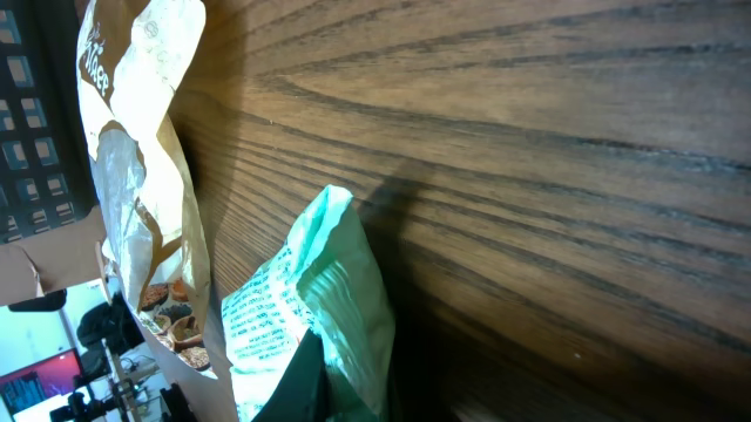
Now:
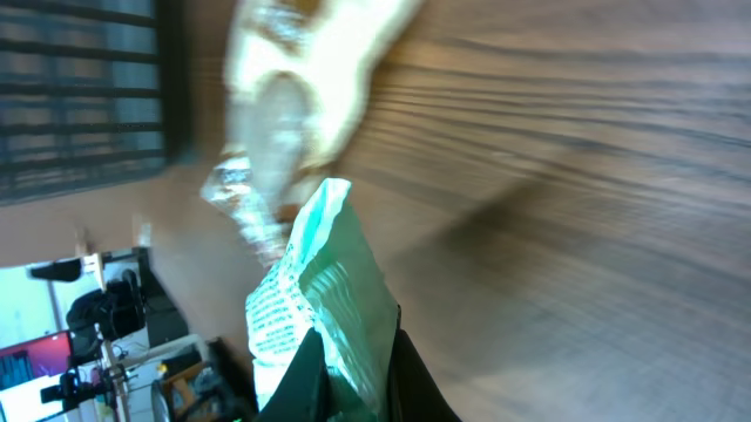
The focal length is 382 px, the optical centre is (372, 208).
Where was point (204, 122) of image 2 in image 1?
hidden
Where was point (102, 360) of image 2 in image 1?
[112, 375]
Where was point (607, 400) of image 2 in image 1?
out of view
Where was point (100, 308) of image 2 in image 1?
[109, 321]
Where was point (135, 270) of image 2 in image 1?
hidden
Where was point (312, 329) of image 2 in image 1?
on the gripper
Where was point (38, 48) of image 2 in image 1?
out of view
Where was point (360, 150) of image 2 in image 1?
[226, 216]
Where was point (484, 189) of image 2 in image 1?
hidden
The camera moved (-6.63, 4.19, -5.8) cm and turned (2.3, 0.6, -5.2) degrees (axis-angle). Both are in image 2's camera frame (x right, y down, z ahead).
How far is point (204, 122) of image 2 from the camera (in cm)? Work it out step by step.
Match in image 1: hidden, so can't triangulate
Depth ≈ 44.2 cm
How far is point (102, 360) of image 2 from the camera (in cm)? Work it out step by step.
Match in image 1: (112, 375)
Lens distortion: small
Without the rotation = (112, 375) rotated by (-2.3, -0.6, 5.2) degrees = (86, 370)
Parallax in x = 86 − 102 = -16 px
Pixels from centre = 86 − 372 = -286 px
Depth = (focal length × move right − pixels from centre × move ahead) / parallax = (382 × (-6.63) − (-286) × (-5.8)) / (-16) = (-2532.66 − 1658.8) / (-16) = -4191.46 / (-16) = 262.0 cm
